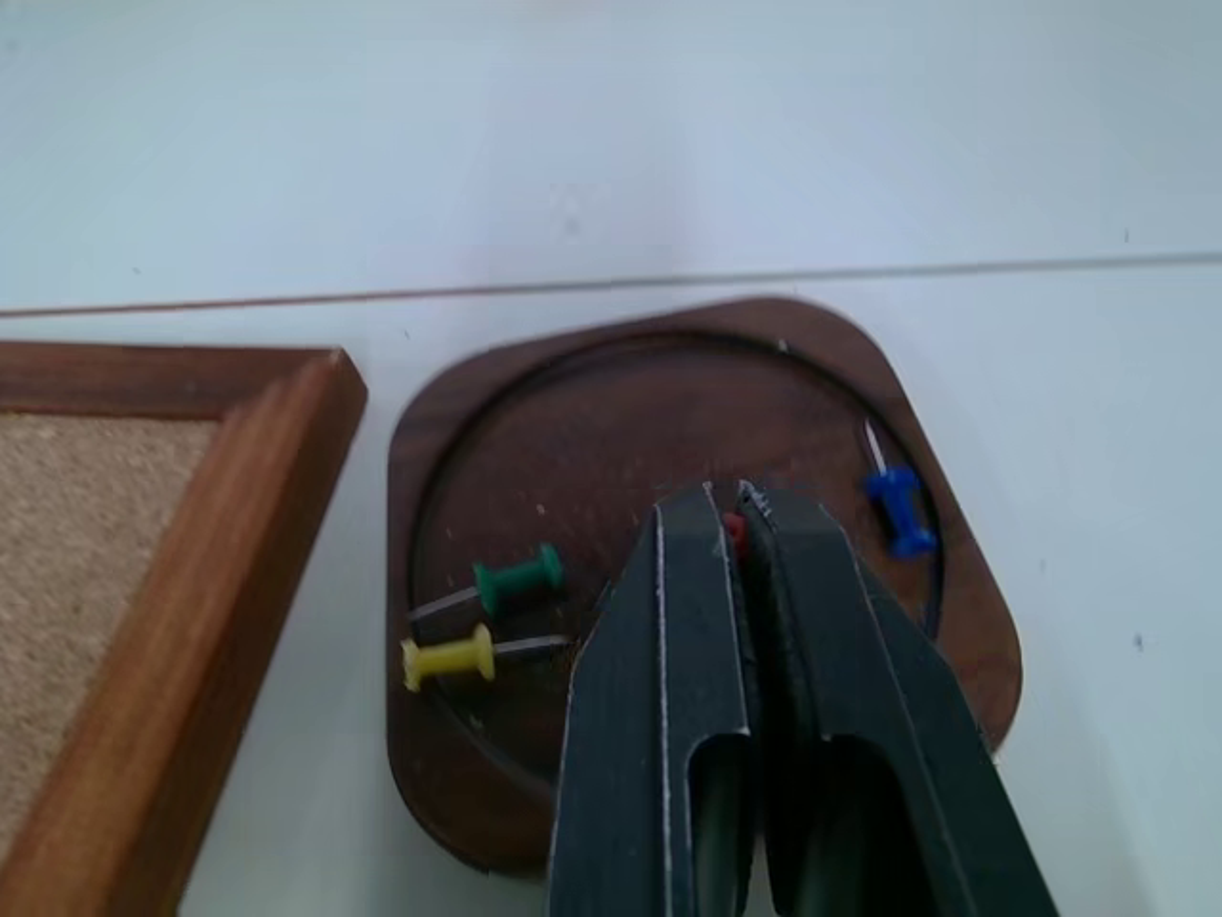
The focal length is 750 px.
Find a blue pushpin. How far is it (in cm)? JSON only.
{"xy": [896, 509], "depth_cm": 12.2}
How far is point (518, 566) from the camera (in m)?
0.12
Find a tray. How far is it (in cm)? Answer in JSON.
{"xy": [571, 411], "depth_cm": 14.3}
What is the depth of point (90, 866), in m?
0.10
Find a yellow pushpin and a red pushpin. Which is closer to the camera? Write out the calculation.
Yellow pushpin: at (451, 661), depth ≈ 11.1 cm
Red pushpin: at (736, 528), depth ≈ 8.5 cm
Depths: 8.5 < 11.1
Answer: red pushpin
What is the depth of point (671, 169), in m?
0.18
